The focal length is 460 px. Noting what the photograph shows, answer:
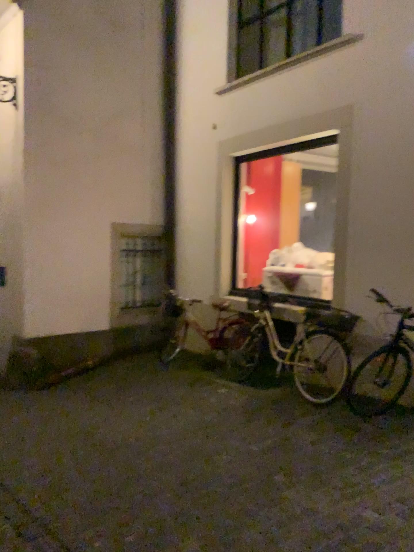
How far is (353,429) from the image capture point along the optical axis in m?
3.76

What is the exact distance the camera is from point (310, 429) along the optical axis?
3.83 meters

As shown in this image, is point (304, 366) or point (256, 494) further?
point (304, 366)

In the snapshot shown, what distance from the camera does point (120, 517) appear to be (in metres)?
2.65

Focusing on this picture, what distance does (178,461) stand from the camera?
336cm

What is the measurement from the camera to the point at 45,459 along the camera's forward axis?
3.56 meters

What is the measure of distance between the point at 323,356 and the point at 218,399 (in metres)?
1.17

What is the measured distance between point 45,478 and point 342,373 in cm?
289

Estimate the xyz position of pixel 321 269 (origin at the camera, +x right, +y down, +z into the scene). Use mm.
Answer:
(1233, -4, 4953)

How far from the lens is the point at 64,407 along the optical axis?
4898 mm

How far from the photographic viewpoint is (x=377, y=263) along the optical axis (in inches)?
171

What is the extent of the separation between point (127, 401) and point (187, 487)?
83.3 inches

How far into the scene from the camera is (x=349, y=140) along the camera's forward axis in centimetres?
455

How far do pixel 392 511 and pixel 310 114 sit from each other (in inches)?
149

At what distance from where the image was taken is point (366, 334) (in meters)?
4.42

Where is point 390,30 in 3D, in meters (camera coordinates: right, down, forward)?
(1.67, -2.17, 4.19)

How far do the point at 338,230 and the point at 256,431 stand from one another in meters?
2.15

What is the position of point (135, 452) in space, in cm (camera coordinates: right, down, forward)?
(-54, 141, 356)

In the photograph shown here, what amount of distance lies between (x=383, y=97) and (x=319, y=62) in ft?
2.93
